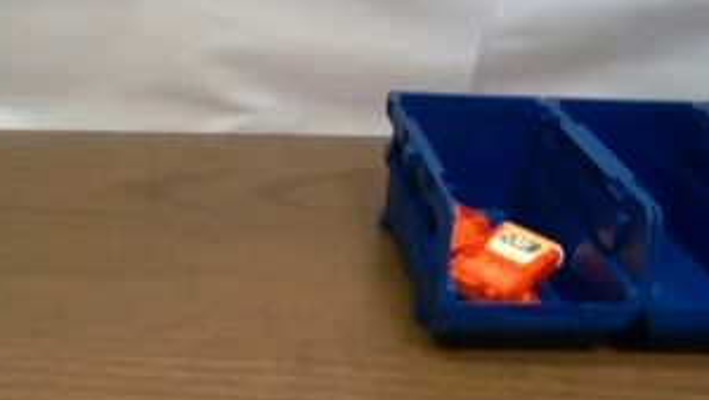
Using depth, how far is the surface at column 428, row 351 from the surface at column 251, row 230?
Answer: 14.7 centimeters.
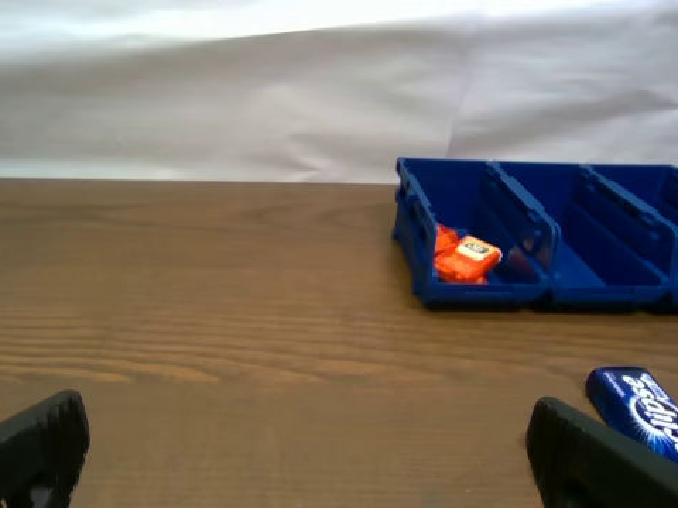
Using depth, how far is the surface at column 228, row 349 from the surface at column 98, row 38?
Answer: 40.5 centimeters.
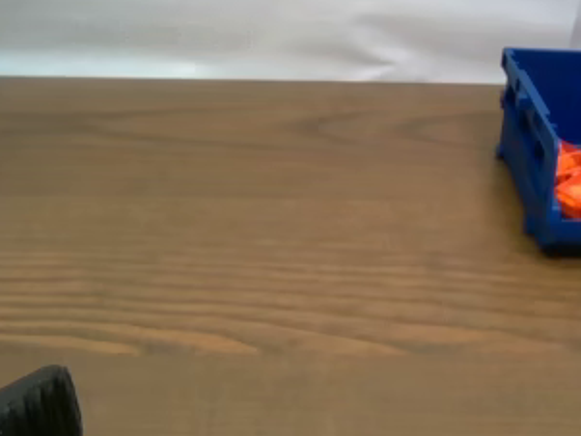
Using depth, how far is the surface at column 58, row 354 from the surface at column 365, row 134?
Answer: 29.3 centimeters.
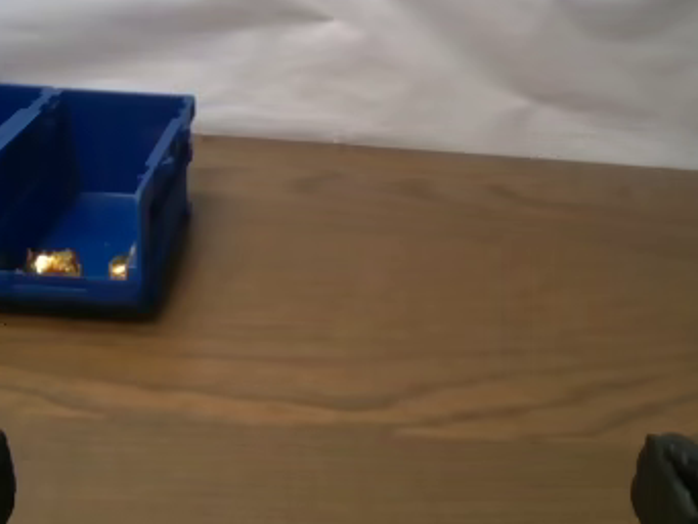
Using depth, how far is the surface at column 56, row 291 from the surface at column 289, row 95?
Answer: 30.9 centimeters.
